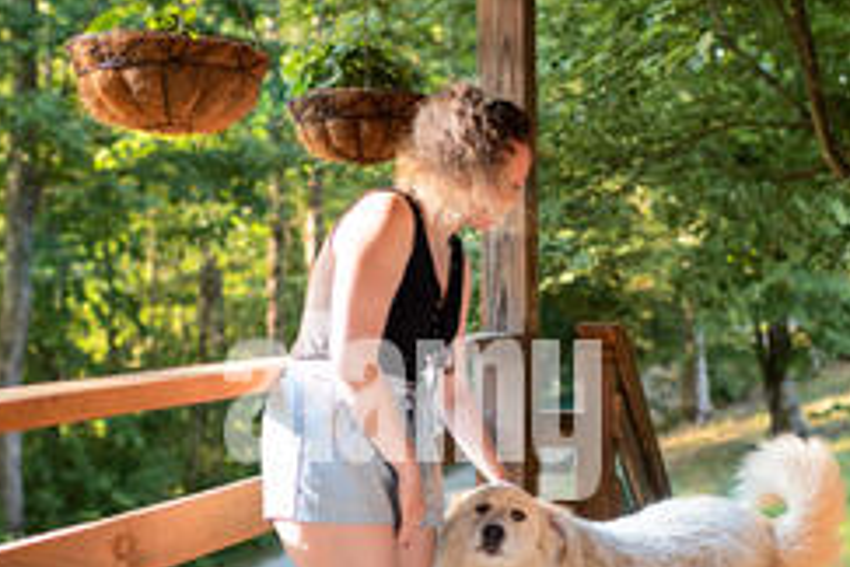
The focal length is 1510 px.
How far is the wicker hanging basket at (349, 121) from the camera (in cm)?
385.9
